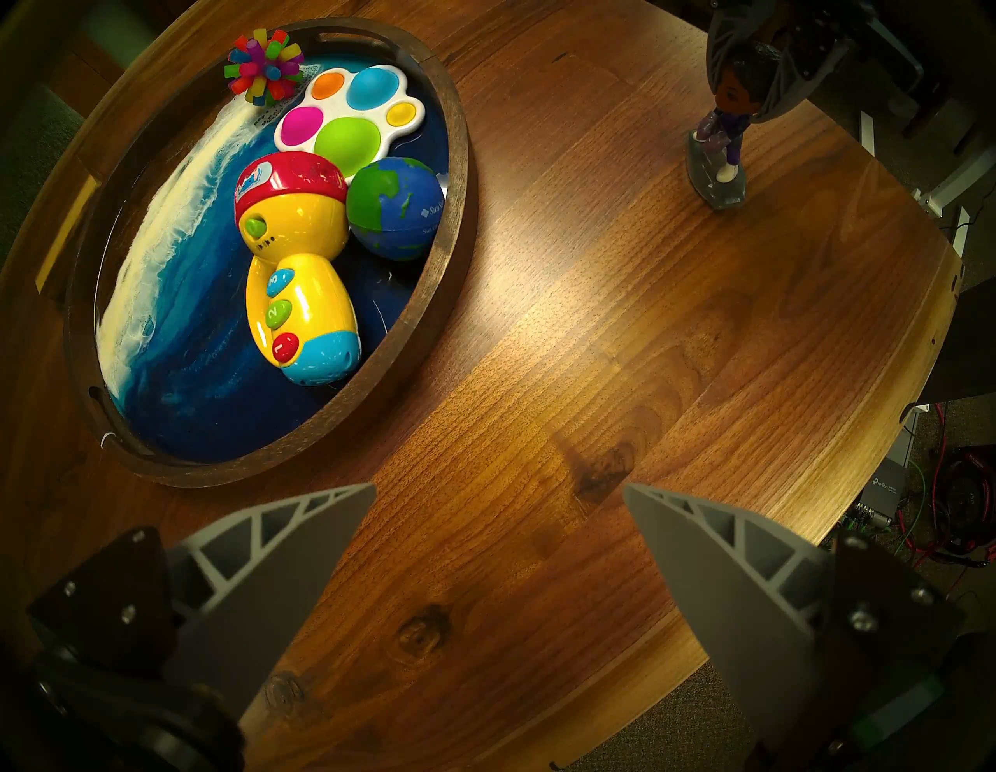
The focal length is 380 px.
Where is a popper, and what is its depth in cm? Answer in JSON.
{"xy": [350, 116], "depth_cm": 28.5}
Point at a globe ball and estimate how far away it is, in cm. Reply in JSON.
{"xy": [397, 206], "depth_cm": 21.2}
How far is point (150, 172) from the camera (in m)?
0.324
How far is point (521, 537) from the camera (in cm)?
24.9
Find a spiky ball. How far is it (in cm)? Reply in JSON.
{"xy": [264, 67], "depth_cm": 26.3}
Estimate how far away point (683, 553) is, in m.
0.083
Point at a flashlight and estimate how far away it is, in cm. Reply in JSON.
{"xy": [293, 259], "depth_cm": 22.3}
